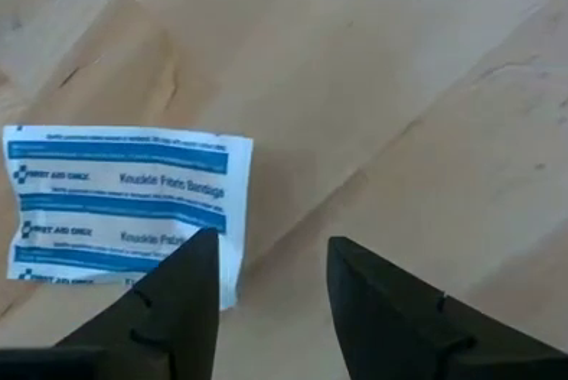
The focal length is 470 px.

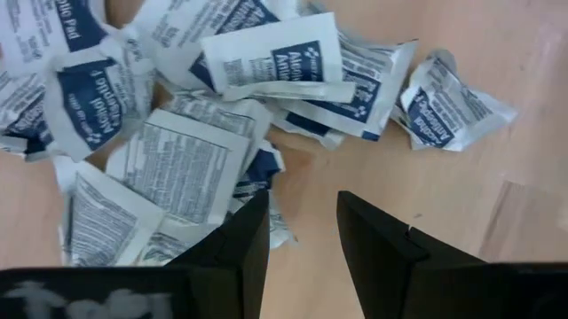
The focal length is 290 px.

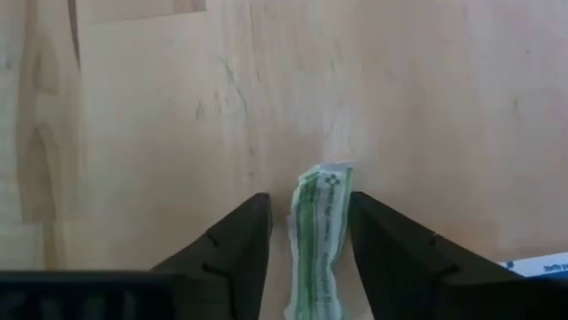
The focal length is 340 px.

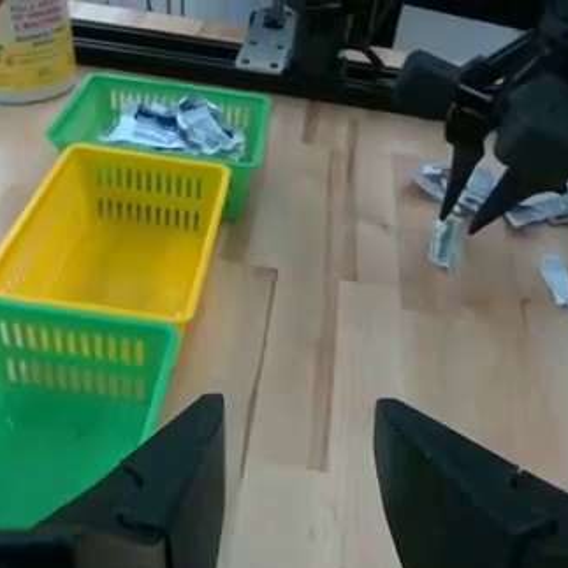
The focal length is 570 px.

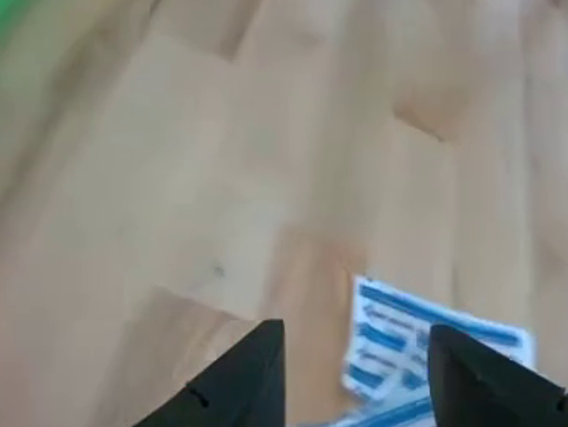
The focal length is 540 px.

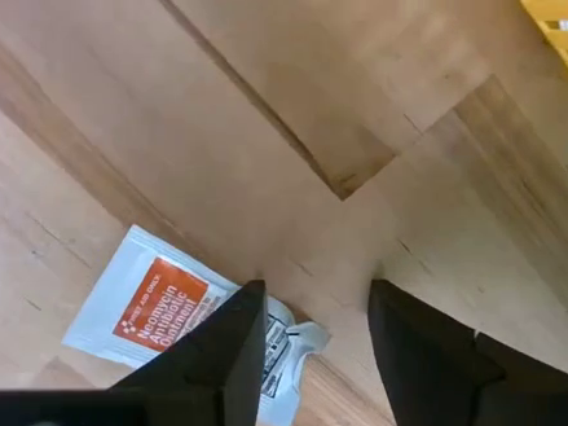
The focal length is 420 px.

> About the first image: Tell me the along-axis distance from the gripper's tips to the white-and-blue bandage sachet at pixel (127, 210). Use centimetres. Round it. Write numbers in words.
Four centimetres.
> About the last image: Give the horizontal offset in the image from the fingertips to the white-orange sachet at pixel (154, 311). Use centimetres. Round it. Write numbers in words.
Left: four centimetres.
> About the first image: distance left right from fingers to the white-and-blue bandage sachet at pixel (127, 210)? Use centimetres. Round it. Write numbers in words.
Left: four centimetres.
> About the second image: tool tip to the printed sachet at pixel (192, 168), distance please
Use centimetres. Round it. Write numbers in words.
Five centimetres.
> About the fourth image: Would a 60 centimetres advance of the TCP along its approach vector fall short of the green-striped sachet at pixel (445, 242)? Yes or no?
No.
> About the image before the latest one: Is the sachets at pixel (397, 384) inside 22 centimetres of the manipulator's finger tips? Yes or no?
Yes.
